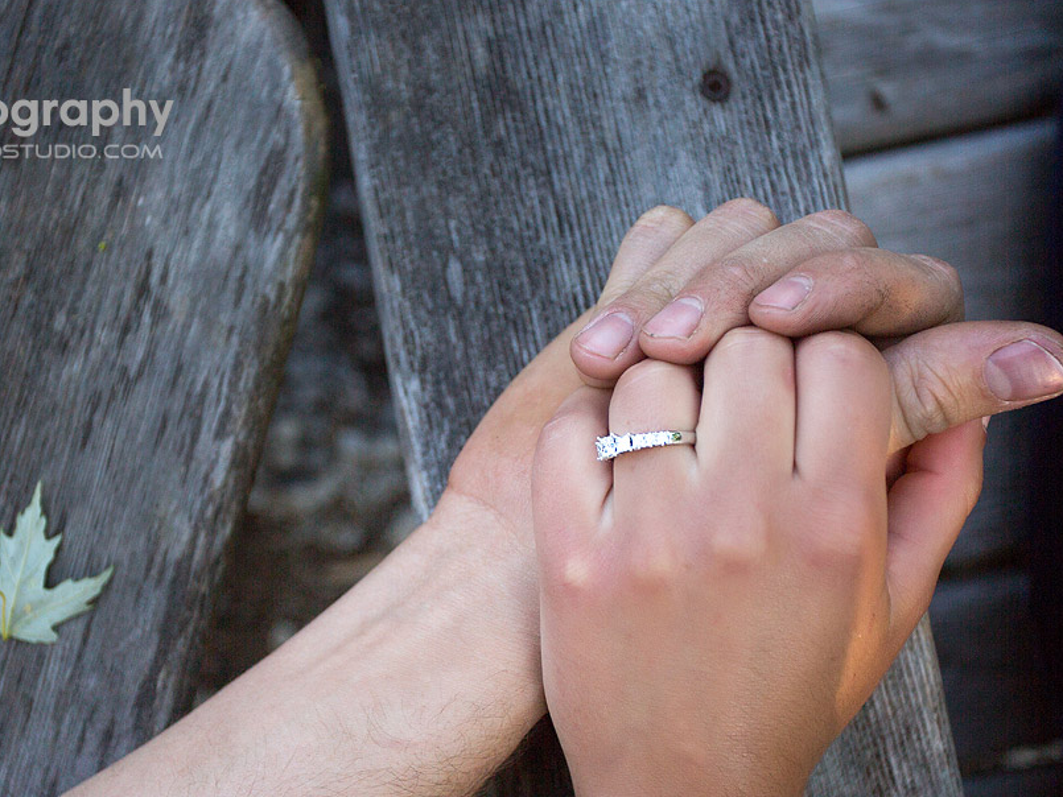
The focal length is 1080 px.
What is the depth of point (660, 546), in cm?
21.4
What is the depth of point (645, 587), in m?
0.216
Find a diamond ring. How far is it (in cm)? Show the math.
Position in the image: (642, 441)
Edge pixels: (598, 447), (696, 434)
Span in the image = √((696 − 598)² + (447 − 434)²) = 99 px
True span ≈ 2.0 cm
Depth = focal length × true span ÷ span in the image = 1080 × 2.0 ÷ 99 = 21.8 cm
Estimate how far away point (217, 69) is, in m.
0.272
